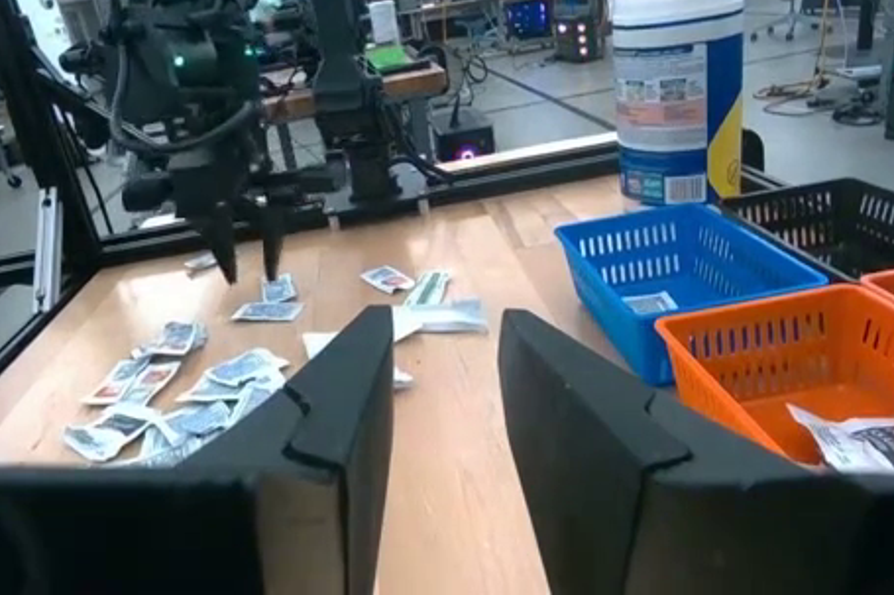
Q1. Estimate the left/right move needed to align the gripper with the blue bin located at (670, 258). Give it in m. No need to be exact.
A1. 0.21 meters to the right.

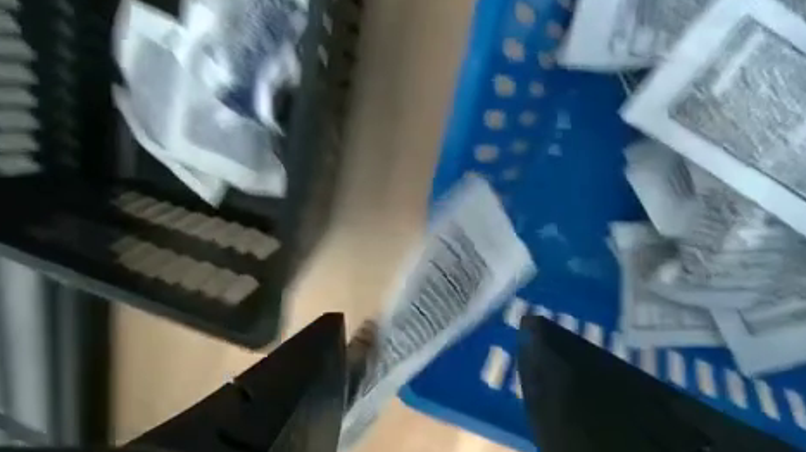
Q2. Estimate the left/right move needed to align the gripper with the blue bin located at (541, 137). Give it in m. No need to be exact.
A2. 0.03 meters to the right.

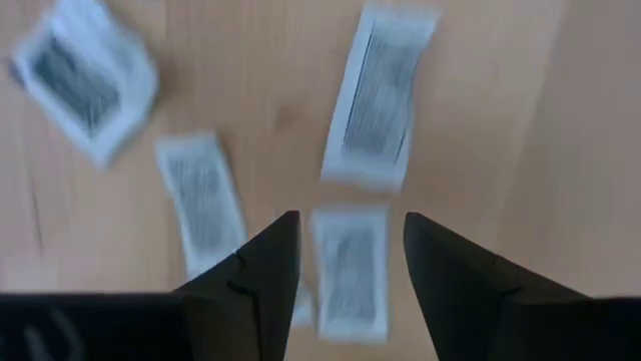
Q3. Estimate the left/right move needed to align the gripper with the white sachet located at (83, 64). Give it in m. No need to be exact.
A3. 0.11 meters to the left.

